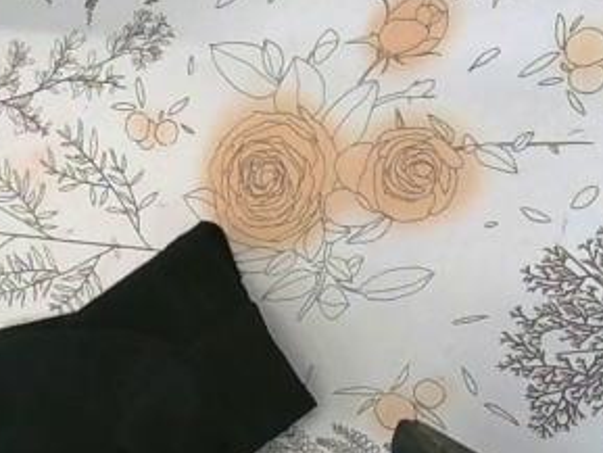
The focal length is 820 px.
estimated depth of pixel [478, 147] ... 23.3 centimetres
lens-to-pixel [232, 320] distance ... 23.4 centimetres
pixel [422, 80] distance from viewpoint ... 23.8 centimetres
